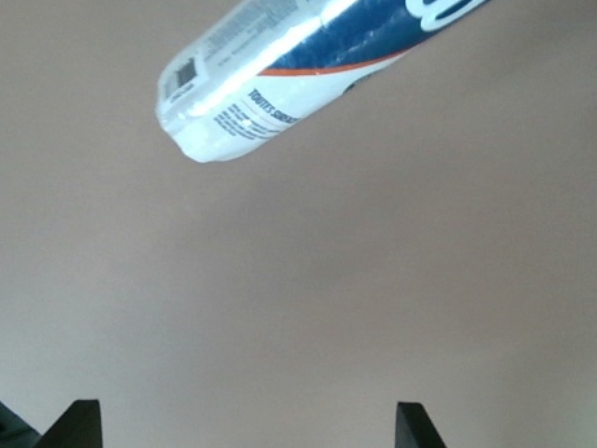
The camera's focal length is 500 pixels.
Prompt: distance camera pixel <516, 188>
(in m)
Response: 0.328 metres

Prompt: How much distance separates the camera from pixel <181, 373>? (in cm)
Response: 57.2 centimetres

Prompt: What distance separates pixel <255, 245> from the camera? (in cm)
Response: 42.6 centimetres

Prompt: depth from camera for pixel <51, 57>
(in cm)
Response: 39.0 centimetres

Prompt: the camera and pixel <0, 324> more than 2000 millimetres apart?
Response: no

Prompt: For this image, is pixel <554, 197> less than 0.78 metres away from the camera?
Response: yes

